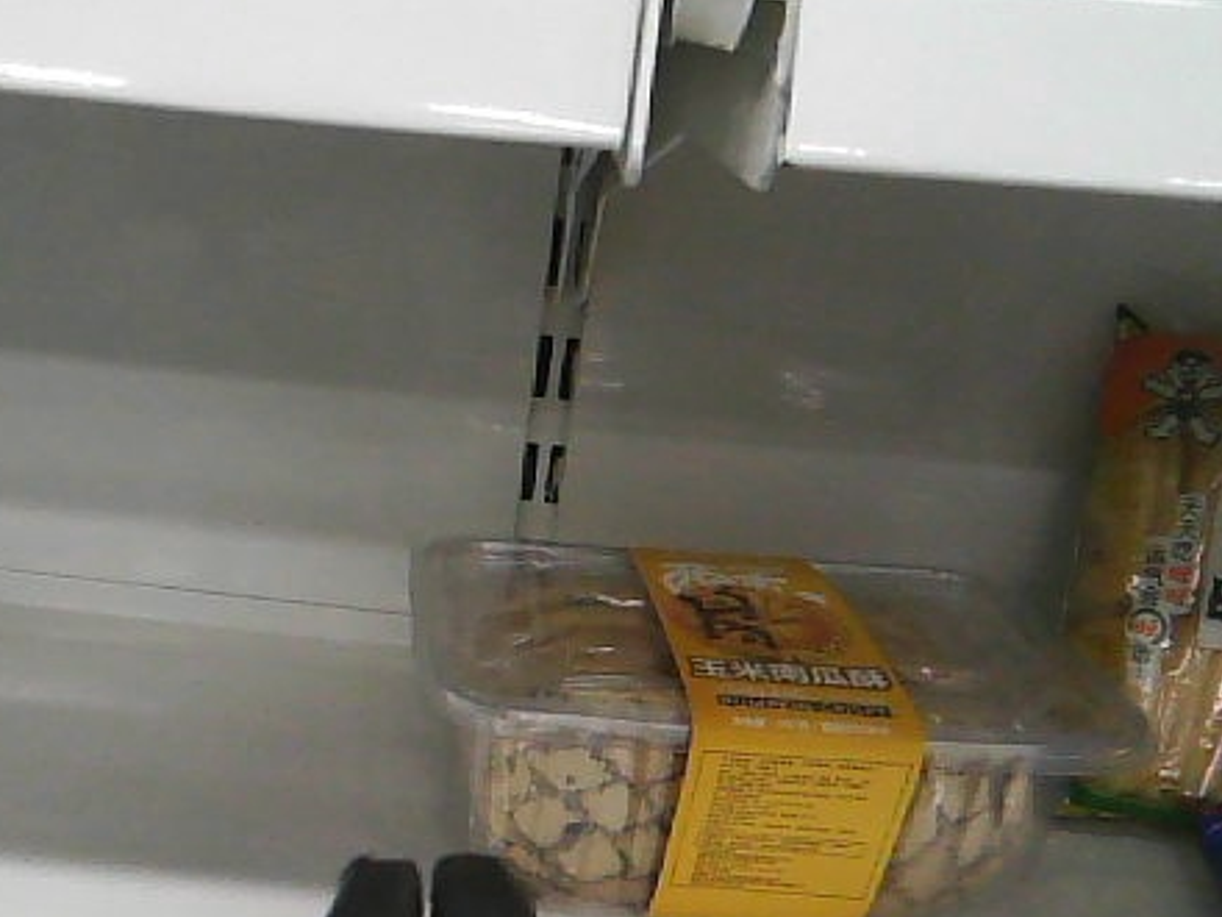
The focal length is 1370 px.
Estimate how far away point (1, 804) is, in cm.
51.6
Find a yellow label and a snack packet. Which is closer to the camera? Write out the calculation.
Yellow label: at (731, 726), depth ≈ 42.6 cm
Snack packet: at (1203, 576), depth ≈ 54.4 cm
Comparison: 42.6 < 54.4
Answer: yellow label
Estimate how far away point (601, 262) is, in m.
0.586
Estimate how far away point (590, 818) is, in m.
0.452
